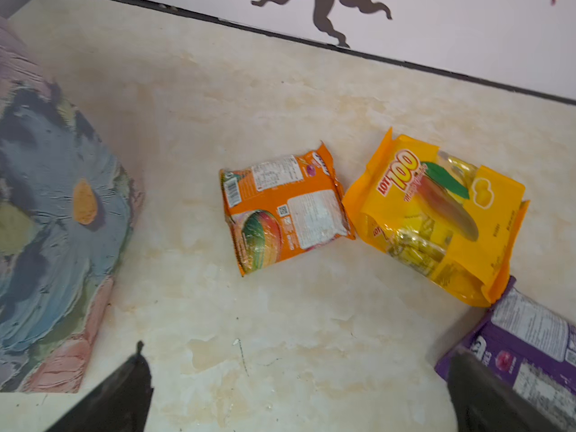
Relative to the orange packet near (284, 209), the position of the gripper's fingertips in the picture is lower.
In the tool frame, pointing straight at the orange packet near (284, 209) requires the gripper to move down.
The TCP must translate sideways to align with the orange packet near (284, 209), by 0.5 in left.
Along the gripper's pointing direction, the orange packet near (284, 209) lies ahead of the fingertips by 9.8 in.
